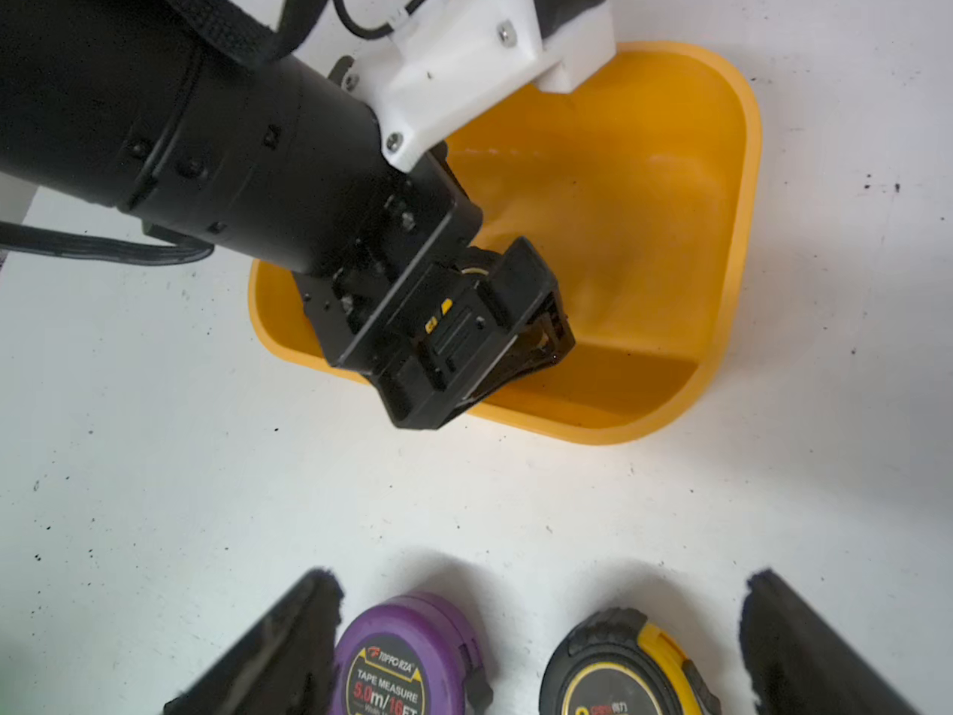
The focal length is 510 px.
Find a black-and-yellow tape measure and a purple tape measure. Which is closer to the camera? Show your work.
Black-and-yellow tape measure: pixel (627, 703), depth ≈ 18.0 cm
Purple tape measure: pixel (412, 691), depth ≈ 21.0 cm
Depths: 18.0 < 21.0
Closer: black-and-yellow tape measure
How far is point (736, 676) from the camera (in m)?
0.20
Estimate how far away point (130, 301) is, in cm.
41.0
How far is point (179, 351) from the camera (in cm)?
37.3
